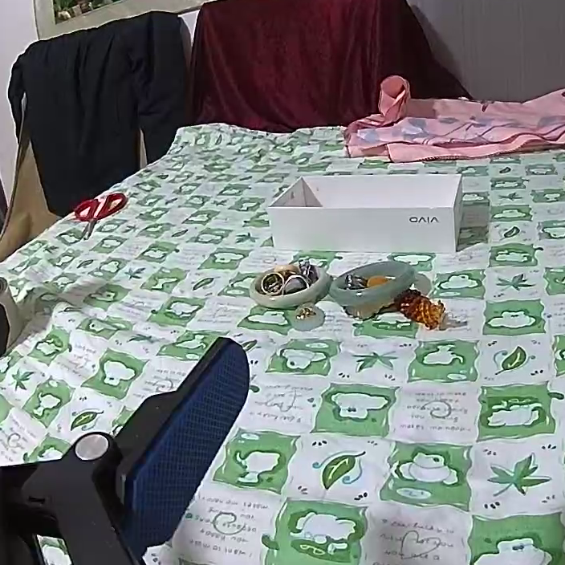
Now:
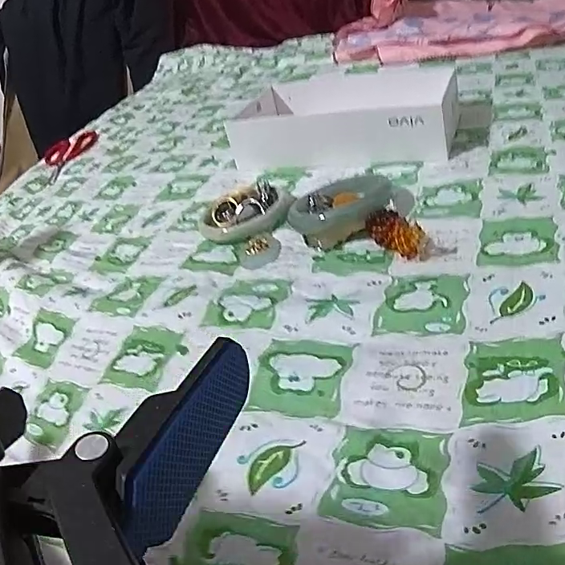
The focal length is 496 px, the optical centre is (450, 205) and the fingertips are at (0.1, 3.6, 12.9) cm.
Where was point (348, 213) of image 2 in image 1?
[381, 292]
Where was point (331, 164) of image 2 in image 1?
[357, 249]
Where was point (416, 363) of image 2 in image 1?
[443, 400]
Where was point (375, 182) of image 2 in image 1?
[401, 268]
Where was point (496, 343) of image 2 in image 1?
[500, 387]
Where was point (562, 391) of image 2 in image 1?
[548, 418]
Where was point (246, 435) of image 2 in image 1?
[318, 448]
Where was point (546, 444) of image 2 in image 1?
[538, 452]
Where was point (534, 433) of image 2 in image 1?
[529, 445]
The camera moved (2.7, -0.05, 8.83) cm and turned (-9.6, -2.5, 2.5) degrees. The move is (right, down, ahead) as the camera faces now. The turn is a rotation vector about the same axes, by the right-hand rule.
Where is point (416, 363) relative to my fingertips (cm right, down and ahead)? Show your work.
In image 1: (443, 400)
Lens distortion: small
With the camera's turn undone = (443, 400) rotated by (9.6, 2.5, -2.5) degrees = (471, 309)
Shift in x = 471 - 416 = 55 px
Pixels from centre = 471 - 450 = 21 px
Depth = (focal length · move right - pixels from centre · move ahead) / shift = (496 · 2.7 - 21 · 8.83) / 55 = (1339.2 - 185.43) / 55 = 1153.77 / 55 = 21.0 cm
Right of the camera ≈ -1.5 cm
Down from the camera ≈ 6.9 cm
Offset = (right, down, depth) - fingertips = (-1.5, 6.9, 21.0) - (0.1, 3.6, 12.9) = (-1.6, 3.3, 8.1) cm
Is that point where the fingertips would close? no
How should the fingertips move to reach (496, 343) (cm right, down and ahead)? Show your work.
In image 1: (500, 387)
Lens distortion: too large to triangulate
Estimated depth ≈ 21.1 cm
Right of the camera = (x - centre x) · depth / focal length = (496 - 450) · 21.1 / 496 = 2.0 cm
Down from the camera = (y - centre y) · depth / focal length = (343 - 205) · 21.1 / 496 = 5.9 cm
Offset = (right, down, depth) - fingertips = (2.0, 5.9, 21.1) - (0.1, 3.6, 12.9) = (1.9, 2.3, 8.2) cm
Is that point where the fingertips would close? no
